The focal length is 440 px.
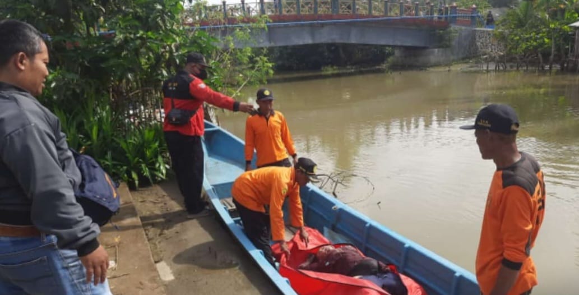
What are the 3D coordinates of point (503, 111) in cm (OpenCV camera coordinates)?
(96, -16, 199)

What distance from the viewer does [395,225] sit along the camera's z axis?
5.62 meters

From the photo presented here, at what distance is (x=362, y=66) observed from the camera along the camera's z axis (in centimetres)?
3084

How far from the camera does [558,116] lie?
35.3 ft

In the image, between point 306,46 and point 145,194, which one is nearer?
point 145,194

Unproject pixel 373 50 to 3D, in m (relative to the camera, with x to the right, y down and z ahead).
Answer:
(6.01, -7.00, 31.84)

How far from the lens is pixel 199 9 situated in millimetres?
11375

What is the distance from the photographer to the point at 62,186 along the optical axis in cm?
155

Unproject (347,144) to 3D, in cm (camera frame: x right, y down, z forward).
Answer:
(128, -7, 969)

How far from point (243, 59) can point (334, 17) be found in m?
11.2

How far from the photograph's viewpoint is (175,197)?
521 centimetres

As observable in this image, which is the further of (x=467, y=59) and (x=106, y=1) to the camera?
(x=467, y=59)

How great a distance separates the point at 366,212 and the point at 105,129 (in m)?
3.56

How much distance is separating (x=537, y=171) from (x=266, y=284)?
2.11 meters

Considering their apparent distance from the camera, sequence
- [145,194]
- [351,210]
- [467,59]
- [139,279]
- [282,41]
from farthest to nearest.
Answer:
[467,59] > [282,41] > [145,194] > [351,210] > [139,279]

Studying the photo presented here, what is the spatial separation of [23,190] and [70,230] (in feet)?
0.72

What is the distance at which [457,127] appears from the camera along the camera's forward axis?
406 inches

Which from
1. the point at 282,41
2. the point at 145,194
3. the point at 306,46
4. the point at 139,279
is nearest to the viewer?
the point at 139,279

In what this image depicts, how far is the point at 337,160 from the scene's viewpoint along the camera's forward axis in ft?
27.7

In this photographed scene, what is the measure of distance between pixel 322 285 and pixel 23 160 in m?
2.10

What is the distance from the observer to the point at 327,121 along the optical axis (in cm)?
1238

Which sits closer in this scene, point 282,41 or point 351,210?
point 351,210

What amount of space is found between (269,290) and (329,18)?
19088mm
